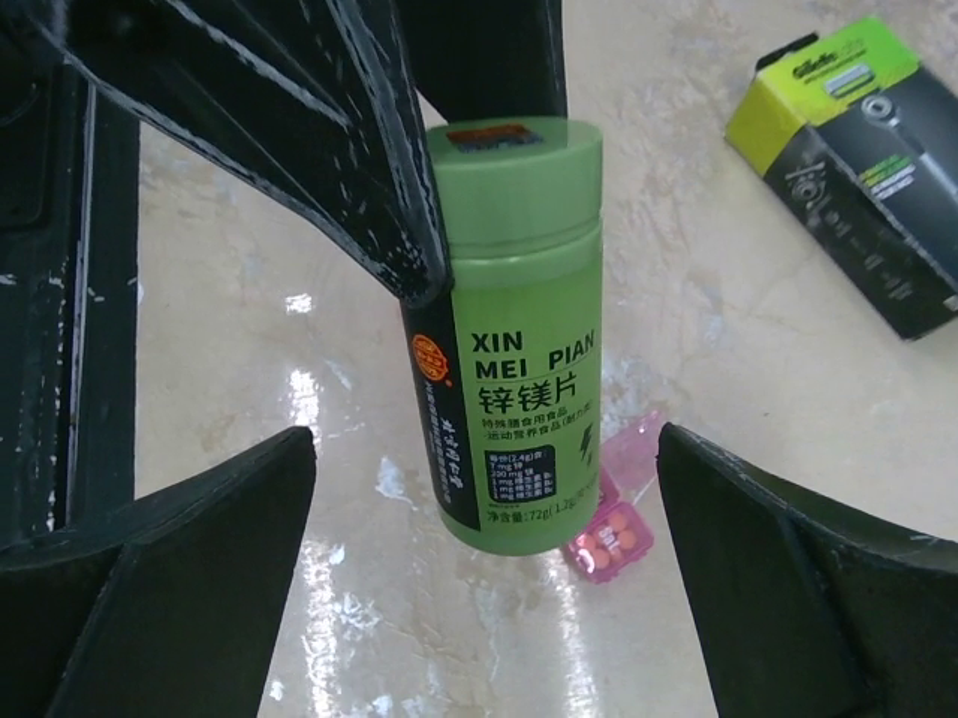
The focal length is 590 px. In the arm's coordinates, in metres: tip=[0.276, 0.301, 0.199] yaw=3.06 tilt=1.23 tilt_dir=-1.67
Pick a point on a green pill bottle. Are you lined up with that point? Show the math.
Green pill bottle: at (506, 347)
Going straight down, the gripper lands at: (485, 438)
Error right in the image: about 0.003 m
Error up in the image: about 0.013 m
Image right, in the arm's axes = (cos(yaw), sin(yaw)) = (cos(3.06), sin(3.06)) = (-0.997, 0.082)
Image up, in the arm's axes = (-sin(yaw), cos(yaw)) = (-0.082, -0.997)
Move = error right * image right + error up * image up = 0.003 * (-0.997, 0.082) + 0.013 * (-0.082, -0.997) = (-0.004, -0.013) m
Target = tip + move = (0.276, 0.301) + (-0.004, -0.013) = (0.272, 0.288) m
Distance to move = sqrt((-0.004)^2 + (-0.013)^2) = 0.014 m
Lined up (within 0.02 m)? 0.014 < 0.02, so yes
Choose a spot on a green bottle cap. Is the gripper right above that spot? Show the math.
Green bottle cap: at (520, 178)
Going straight down, the gripper lands at: (485, 438)
Error right in the image: about 0.004 m
Error up in the image: about 0.036 m
Image right, in the arm's axes = (cos(yaw), sin(yaw)) = (cos(3.06), sin(3.06)) = (-0.997, 0.082)
Image up, in the arm's axes = (-sin(yaw), cos(yaw)) = (-0.082, -0.997)
Move = error right * image right + error up * image up = 0.004 * (-0.997, 0.082) + 0.036 * (-0.082, -0.997) = (-0.007, -0.036) m
Target = tip + move = (0.276, 0.301) + (-0.007, -0.036) = (0.269, 0.265) m
Distance to move = sqrt((-0.007)^2 + (-0.036)^2) = 0.037 m
Lined up (within 0.02 m)? 0.037 >= 0.02, so no
